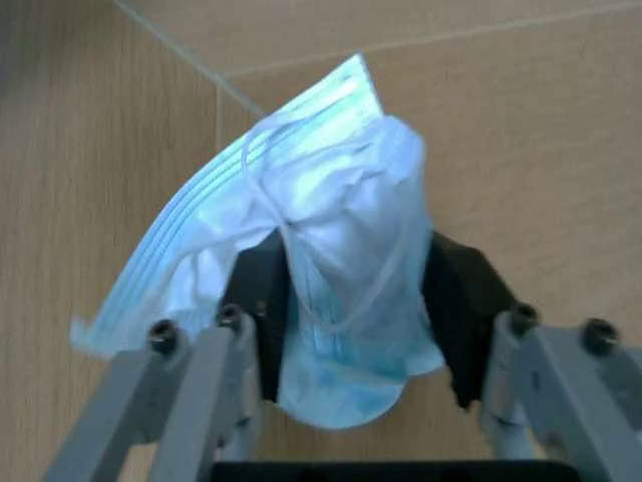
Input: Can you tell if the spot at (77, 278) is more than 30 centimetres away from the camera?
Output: No.
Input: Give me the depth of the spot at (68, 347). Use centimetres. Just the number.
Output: 15.3
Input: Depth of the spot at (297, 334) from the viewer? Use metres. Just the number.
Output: 0.134
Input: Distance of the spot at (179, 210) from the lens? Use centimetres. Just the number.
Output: 15.2
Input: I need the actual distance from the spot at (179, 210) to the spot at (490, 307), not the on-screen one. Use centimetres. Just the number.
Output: 13.2
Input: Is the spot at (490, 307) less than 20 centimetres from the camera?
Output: Yes.
